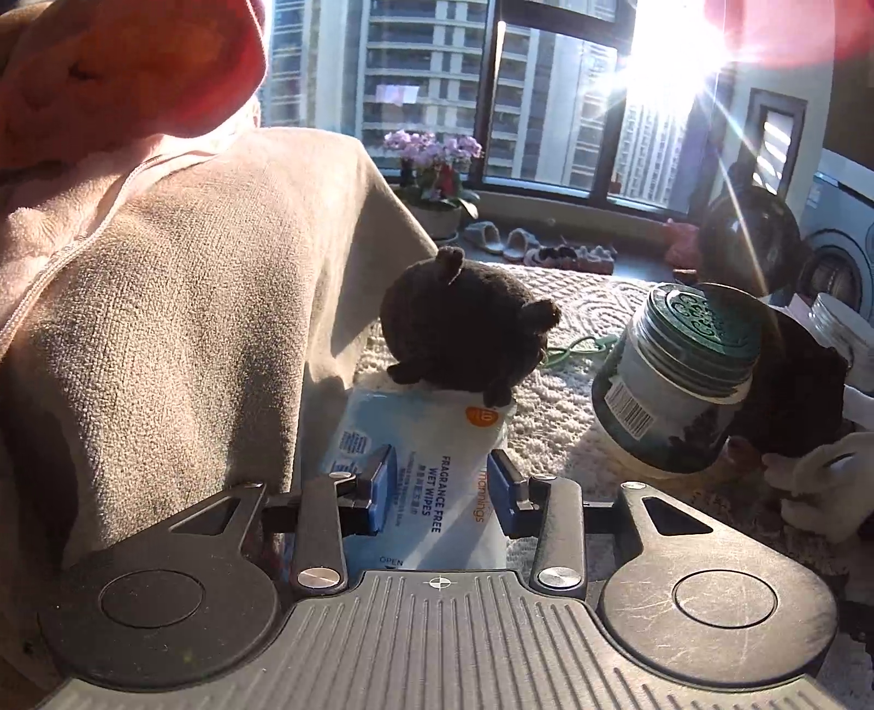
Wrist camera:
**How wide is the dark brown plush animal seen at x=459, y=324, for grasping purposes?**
85 millimetres

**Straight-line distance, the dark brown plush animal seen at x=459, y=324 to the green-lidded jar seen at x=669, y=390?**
100 millimetres

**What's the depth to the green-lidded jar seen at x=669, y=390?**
156 millimetres

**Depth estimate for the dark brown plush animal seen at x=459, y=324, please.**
189 millimetres

